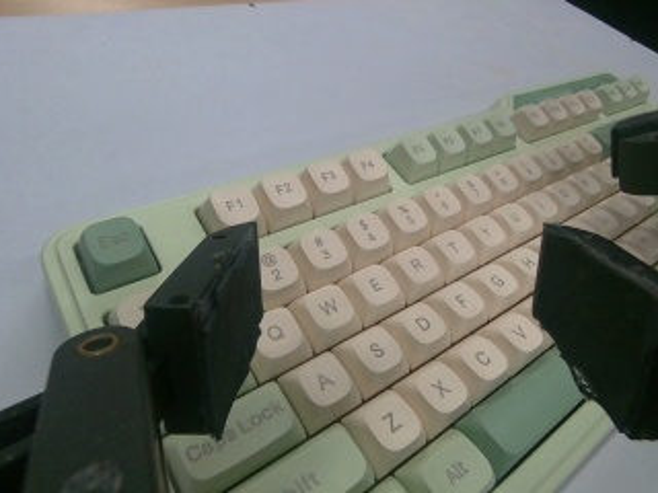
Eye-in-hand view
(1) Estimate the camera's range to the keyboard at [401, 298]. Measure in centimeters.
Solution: Approx. 14.8 cm
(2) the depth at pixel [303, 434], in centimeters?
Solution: Approx. 11.5 cm
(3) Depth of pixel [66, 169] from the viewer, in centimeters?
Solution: Approx. 20.1 cm
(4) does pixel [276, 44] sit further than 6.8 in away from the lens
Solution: Yes
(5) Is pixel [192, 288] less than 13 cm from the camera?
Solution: Yes
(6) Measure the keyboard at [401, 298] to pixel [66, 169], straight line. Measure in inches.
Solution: Approx. 6.2 in
